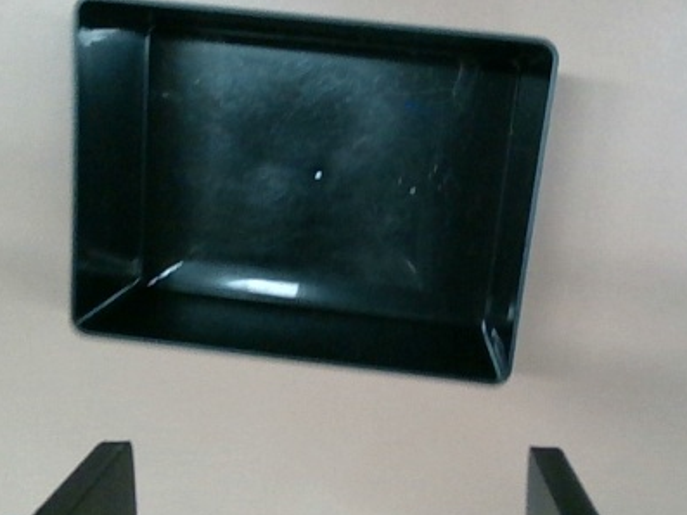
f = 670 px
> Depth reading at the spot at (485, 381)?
About 0.485 m from the camera.
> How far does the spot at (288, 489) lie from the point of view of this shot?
Its depth is about 0.634 m.
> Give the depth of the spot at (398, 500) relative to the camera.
Around 0.623 m.
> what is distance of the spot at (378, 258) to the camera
Around 0.570 m.
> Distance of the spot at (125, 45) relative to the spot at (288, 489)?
~0.414 m
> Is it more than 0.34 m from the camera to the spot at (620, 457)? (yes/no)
Yes.
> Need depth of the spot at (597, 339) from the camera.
0.564 m, roughly.
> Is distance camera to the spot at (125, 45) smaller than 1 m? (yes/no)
Yes.
